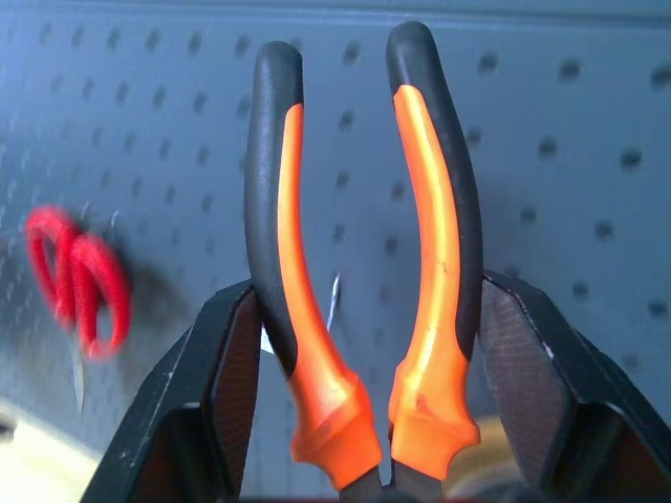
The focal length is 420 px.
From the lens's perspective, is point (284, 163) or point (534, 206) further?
point (534, 206)

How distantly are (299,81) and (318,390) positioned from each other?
0.219 ft

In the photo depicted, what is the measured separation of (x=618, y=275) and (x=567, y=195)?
35 millimetres

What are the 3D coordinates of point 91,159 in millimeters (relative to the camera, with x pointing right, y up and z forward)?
(-134, 51, 231)

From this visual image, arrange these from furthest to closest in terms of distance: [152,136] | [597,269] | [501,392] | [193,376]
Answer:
[152,136] > [597,269] > [501,392] > [193,376]

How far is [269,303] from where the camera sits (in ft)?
0.279

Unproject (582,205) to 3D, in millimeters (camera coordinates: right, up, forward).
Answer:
(90, 16, 145)

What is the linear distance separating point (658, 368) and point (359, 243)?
12.6 centimetres

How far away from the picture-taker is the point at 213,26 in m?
0.174

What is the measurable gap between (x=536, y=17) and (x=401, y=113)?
0.256 feet

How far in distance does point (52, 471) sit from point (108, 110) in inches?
12.74

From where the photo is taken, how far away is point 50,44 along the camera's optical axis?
0.216 metres

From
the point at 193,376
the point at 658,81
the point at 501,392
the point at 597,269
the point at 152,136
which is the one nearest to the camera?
the point at 193,376

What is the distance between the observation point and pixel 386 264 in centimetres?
17.9

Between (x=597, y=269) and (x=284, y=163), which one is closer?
(x=284, y=163)

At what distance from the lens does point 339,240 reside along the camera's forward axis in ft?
0.603

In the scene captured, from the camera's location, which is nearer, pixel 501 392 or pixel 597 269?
pixel 501 392

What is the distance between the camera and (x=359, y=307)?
192 mm

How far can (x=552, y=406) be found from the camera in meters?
0.067

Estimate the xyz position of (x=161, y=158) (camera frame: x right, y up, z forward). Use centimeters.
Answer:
(-8.5, 4.6, 20.8)

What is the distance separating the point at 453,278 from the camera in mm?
83

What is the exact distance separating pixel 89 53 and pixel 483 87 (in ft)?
0.627

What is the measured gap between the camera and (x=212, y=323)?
7.9cm
